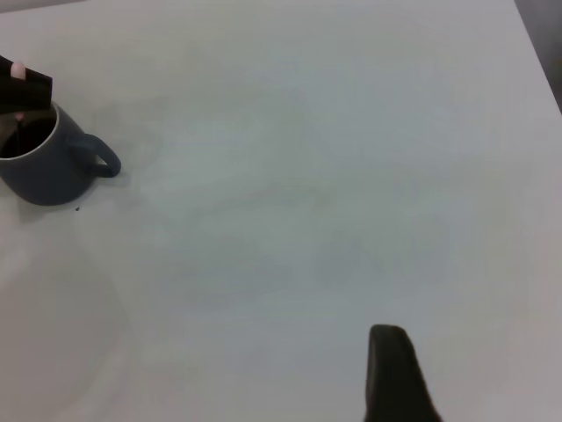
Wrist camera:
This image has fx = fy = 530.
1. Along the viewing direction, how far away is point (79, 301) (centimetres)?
51.5cm
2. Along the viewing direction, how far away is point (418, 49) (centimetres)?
64.0cm
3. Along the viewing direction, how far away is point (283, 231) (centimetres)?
53.4cm
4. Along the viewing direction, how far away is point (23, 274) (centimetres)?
53.4cm
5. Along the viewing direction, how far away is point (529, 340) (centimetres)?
46.3cm
